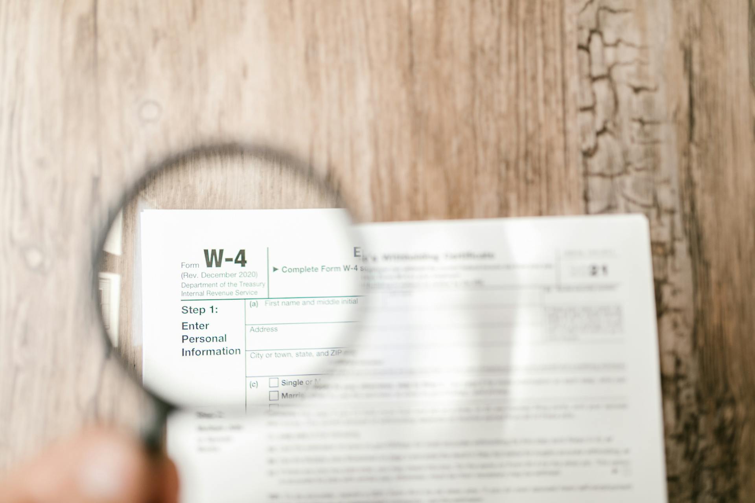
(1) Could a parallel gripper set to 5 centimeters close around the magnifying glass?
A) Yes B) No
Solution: B
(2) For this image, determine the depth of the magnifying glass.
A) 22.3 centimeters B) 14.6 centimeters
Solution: A
